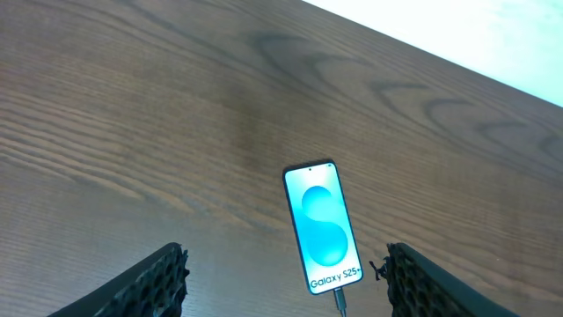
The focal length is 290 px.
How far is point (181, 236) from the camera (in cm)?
33.2
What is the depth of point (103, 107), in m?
0.342
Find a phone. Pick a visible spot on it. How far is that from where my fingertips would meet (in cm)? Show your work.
Where the fingertips would meet: at (281, 260), depth ≈ 9.5 cm
Phone: at (329, 254), depth ≈ 35.9 cm
Forward = object depth - fingertip depth = 35.9 - 9.5 = 26.4 cm
Right of the fingertips ≈ 5.8 cm
Down from the fingertips ≈ 8.6 cm
Straight-line distance = sqrt(forward^2 + right^2 + down^2) = sqrt(26.4^2 + 5.8^2 + 8.6^2) = 28.4 cm
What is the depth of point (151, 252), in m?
0.322
